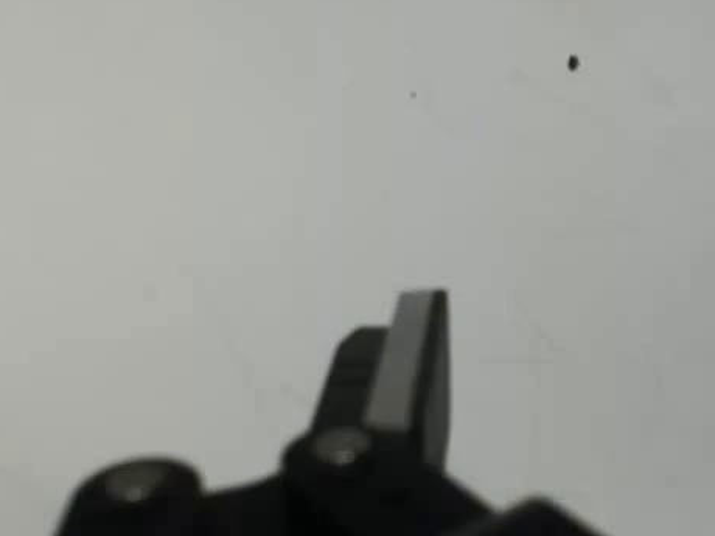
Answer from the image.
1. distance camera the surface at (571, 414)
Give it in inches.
Approximately 9.7 inches.
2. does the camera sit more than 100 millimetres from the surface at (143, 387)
Yes.
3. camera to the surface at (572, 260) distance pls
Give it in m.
Approximately 0.243 metres.
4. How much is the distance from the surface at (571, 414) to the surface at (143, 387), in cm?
Approximately 9.5 centimetres.
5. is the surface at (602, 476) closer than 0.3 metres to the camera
Yes.
